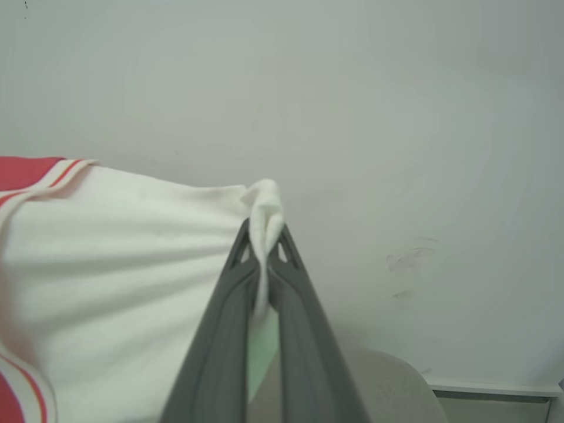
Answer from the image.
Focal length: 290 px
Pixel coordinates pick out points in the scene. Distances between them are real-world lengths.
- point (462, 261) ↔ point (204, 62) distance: 57.2 centimeters.
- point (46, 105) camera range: 42.3 centimeters.
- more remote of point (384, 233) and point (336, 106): Point (384, 233).
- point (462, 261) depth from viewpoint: 56.1 centimeters.
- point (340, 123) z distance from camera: 43.7 centimeters.
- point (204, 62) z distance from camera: 39.7 centimeters.
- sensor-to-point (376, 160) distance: 46.5 centimeters.
